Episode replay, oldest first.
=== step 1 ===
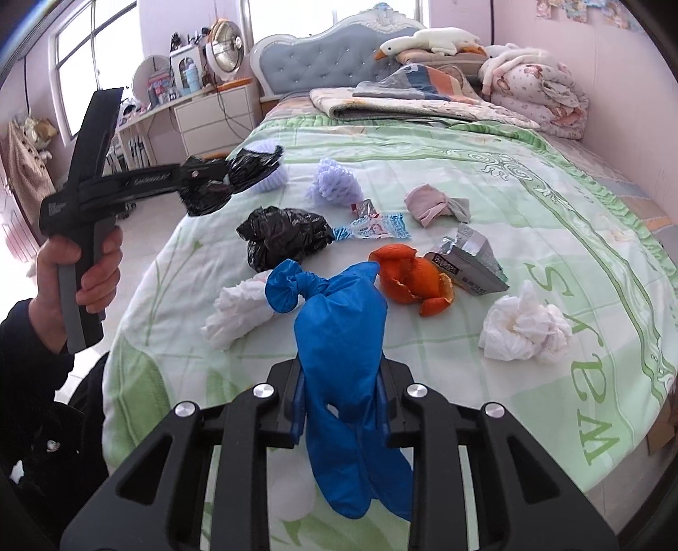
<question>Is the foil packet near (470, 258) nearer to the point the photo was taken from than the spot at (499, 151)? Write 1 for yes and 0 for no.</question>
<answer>1</answer>
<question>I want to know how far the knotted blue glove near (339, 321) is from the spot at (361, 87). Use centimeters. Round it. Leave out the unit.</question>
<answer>144</answer>
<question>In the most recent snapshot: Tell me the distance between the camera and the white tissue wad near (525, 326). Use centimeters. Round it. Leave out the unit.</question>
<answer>15</answer>
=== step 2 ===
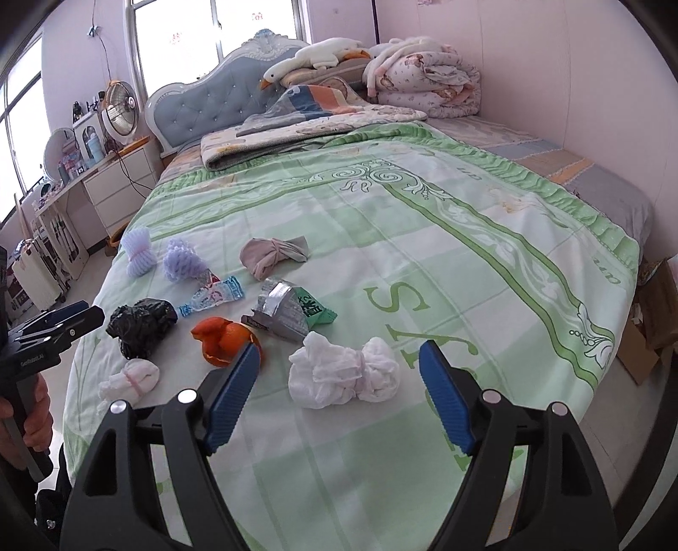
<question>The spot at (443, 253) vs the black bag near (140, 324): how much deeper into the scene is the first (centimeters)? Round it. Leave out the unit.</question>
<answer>10</answer>
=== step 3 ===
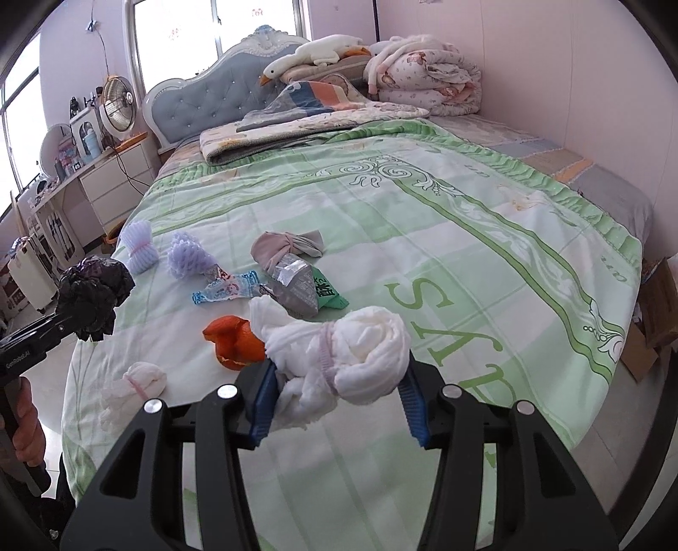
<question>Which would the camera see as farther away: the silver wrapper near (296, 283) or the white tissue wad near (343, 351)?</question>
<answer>silver wrapper</answer>
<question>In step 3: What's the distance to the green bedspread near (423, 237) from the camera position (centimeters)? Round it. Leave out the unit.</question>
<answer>32</answer>
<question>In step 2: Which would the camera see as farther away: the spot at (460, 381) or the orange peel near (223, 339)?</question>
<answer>orange peel near (223, 339)</answer>
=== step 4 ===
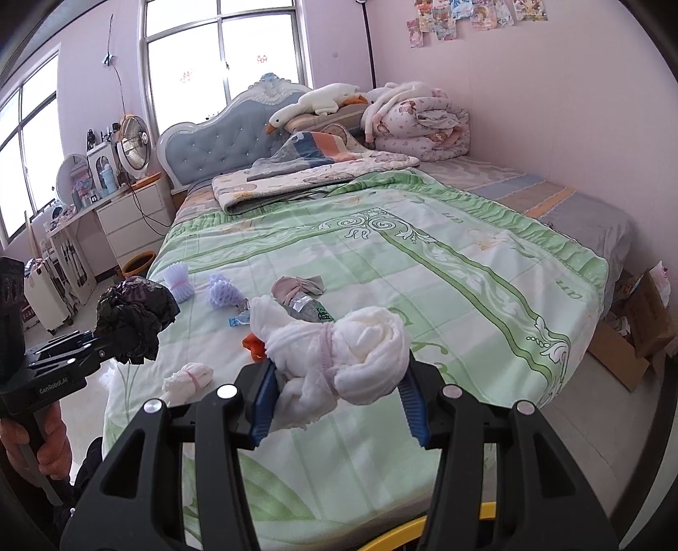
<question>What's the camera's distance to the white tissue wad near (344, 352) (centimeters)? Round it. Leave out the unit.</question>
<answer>9</answer>
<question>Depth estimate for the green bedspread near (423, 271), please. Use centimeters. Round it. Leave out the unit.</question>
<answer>45</answer>
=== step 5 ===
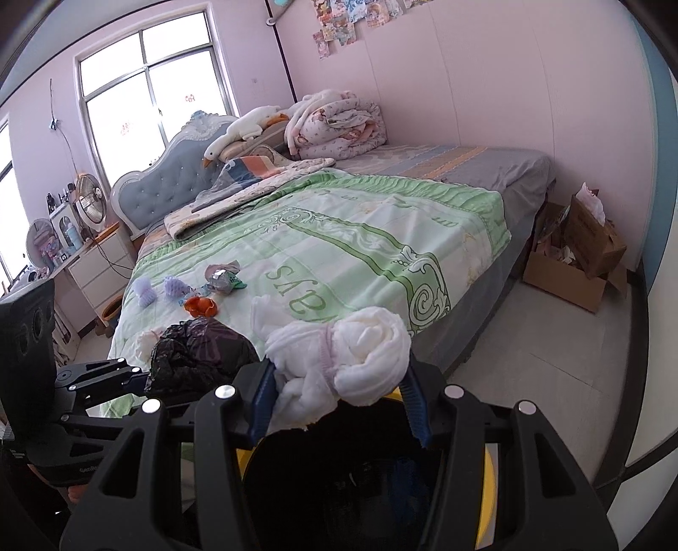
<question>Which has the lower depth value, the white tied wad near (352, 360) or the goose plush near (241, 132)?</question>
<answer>white tied wad</answer>
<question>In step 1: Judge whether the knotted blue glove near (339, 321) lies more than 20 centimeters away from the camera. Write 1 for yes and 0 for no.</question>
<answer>0</answer>
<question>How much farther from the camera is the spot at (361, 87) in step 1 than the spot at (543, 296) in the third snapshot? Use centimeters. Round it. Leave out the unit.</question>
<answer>89</answer>
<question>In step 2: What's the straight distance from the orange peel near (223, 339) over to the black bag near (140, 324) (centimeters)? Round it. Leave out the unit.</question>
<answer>10</answer>
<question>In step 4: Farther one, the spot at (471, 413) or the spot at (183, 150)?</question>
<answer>spot at (183, 150)</answer>
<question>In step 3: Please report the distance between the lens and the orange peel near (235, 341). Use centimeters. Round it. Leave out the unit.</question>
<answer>19</answer>
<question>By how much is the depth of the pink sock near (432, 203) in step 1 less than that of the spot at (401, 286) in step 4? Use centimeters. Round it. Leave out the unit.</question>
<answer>15</answer>
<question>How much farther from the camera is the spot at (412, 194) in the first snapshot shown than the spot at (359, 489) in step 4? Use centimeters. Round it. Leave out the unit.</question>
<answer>10</answer>
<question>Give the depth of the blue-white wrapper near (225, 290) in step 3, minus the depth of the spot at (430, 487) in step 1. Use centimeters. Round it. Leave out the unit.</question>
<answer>22</answer>
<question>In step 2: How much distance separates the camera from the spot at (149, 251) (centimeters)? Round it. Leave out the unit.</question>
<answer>33</answer>
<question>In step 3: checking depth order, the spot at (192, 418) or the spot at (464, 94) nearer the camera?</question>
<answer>spot at (192, 418)</answer>
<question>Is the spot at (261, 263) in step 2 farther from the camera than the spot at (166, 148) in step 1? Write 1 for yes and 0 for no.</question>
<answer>0</answer>
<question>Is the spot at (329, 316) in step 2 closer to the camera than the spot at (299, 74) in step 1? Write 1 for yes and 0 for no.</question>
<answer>1</answer>
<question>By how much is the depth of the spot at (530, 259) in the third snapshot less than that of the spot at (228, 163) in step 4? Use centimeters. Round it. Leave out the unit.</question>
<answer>154</answer>
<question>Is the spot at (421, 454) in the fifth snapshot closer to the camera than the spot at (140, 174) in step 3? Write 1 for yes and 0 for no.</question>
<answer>1</answer>
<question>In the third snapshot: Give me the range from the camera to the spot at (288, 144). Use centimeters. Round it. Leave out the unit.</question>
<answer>72</answer>
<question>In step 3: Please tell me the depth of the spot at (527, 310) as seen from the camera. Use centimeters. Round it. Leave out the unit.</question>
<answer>22</answer>
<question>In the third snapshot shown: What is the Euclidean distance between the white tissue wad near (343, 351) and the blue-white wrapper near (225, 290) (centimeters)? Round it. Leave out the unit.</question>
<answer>22</answer>
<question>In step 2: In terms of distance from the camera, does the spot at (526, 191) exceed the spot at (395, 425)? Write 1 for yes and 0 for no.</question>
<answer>1</answer>
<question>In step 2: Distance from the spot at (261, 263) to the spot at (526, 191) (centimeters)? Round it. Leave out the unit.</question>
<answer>54</answer>
